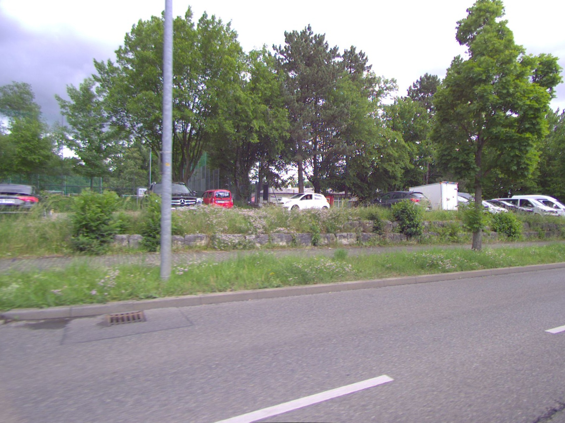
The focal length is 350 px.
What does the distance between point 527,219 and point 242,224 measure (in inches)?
734

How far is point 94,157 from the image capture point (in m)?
24.9

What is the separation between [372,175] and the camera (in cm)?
3571

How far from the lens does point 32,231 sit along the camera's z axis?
30.2 ft

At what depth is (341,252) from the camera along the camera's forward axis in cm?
961

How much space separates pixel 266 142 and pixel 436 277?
71.2 feet

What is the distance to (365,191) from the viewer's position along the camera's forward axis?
36.2 m

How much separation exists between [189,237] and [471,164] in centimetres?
887

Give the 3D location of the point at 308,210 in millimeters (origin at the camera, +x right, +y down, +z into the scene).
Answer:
(1018, -12, 13579)

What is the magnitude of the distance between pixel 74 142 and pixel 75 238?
733 inches

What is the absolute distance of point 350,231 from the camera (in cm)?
1350

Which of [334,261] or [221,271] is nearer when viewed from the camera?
[221,271]

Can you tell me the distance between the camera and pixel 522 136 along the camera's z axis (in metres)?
9.91

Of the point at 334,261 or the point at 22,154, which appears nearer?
the point at 334,261

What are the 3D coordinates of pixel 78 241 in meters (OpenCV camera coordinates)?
(-5.09, 0.74, 8.90)

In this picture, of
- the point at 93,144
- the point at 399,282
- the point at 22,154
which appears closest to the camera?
the point at 399,282

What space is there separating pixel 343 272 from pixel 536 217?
20459 mm

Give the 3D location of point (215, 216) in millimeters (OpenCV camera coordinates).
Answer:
(-2220, 150, 11628)

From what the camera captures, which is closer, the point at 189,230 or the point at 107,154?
the point at 189,230

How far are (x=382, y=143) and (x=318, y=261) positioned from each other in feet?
98.9

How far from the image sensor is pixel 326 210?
1362 centimetres

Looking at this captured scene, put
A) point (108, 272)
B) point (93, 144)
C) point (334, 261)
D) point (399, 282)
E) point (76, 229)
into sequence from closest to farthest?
point (108, 272)
point (399, 282)
point (334, 261)
point (76, 229)
point (93, 144)

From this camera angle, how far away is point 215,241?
1085cm
